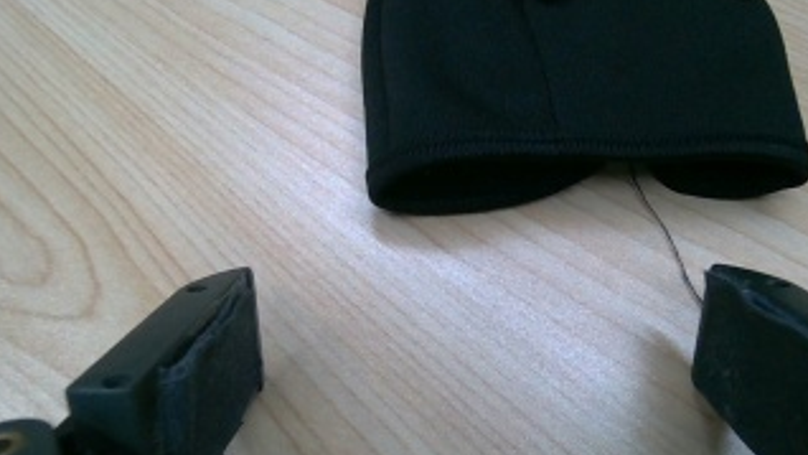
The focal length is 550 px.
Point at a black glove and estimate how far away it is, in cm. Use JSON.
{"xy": [557, 62], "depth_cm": 11.9}
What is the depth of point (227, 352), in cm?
7.1
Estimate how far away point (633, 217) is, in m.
0.12
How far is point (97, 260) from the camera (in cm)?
11.3
